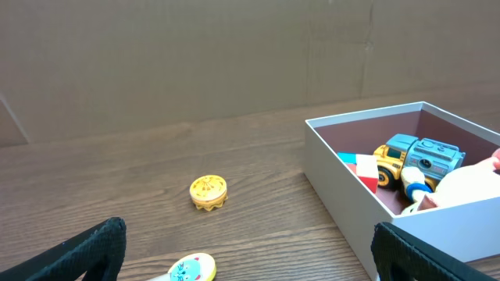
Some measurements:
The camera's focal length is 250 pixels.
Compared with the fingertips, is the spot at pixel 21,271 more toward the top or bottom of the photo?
Bottom.
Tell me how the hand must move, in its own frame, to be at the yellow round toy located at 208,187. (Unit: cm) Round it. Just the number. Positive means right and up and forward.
-6, -14, 22
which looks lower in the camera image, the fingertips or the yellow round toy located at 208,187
The fingertips.
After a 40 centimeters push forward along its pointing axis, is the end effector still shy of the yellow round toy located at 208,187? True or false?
False.
